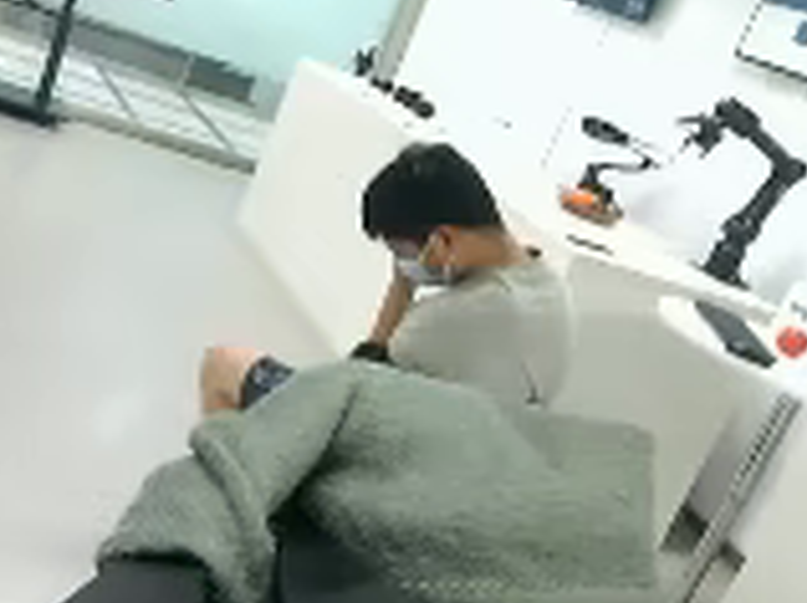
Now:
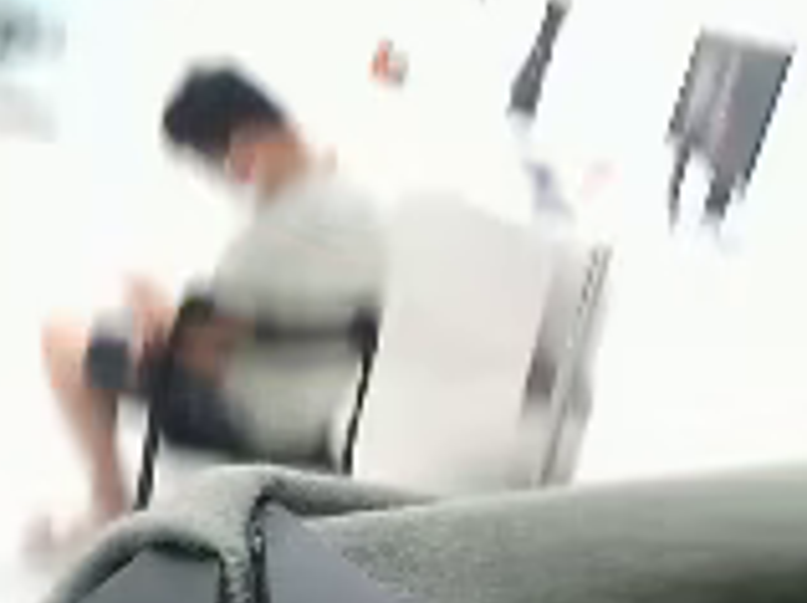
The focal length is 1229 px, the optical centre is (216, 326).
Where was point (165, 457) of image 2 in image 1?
hidden
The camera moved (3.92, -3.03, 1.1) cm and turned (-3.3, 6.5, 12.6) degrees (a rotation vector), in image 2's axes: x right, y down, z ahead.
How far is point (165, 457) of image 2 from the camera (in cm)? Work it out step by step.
Same point in image 1: hidden, so can't triangulate
Depth ≈ 168.4 cm
